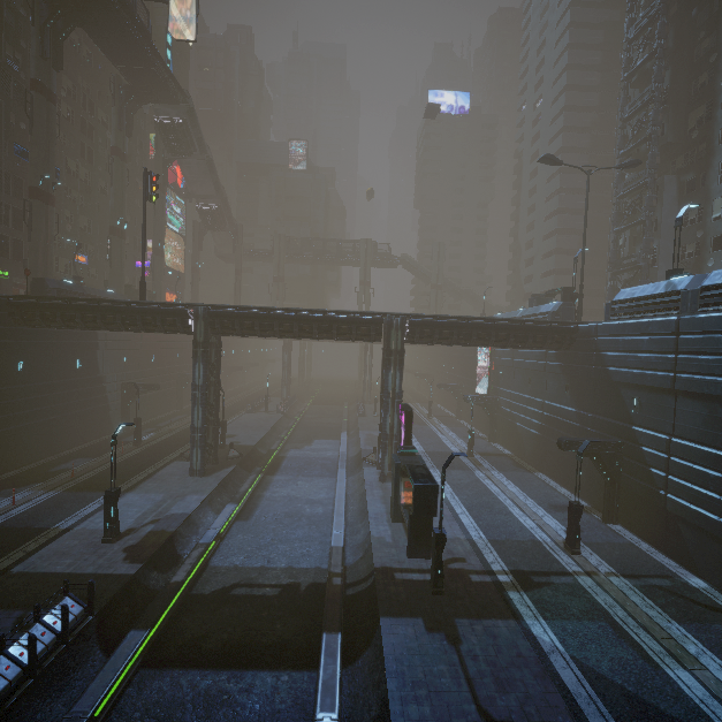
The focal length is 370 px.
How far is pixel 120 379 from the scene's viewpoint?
37.5 m

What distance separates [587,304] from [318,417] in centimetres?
4403

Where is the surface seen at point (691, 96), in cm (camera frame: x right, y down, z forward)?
(3037, -2433, 3359)

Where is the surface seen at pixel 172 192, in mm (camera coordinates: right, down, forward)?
(-34120, -30401, 66454)

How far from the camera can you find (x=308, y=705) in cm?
1123

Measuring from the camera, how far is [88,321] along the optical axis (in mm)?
25297

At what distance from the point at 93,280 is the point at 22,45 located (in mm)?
24147

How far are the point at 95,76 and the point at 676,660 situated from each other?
74.1m

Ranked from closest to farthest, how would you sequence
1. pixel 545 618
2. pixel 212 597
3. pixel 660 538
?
1. pixel 545 618
2. pixel 212 597
3. pixel 660 538

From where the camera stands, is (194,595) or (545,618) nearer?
(545,618)

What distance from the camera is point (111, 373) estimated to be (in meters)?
36.5

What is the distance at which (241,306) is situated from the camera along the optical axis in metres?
24.4

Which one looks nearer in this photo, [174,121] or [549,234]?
[174,121]

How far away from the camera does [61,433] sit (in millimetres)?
30361

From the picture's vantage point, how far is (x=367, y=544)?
62.2 ft

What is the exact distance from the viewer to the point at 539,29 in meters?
63.1

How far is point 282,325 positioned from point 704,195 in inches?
1495

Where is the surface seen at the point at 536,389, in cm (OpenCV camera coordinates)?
(1520, 250, 3198)

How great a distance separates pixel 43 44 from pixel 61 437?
33338 millimetres

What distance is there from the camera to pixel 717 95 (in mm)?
31123

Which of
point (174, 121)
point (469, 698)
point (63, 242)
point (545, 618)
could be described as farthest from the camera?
point (174, 121)

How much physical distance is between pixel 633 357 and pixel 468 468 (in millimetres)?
14975

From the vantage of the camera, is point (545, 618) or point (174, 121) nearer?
point (545, 618)
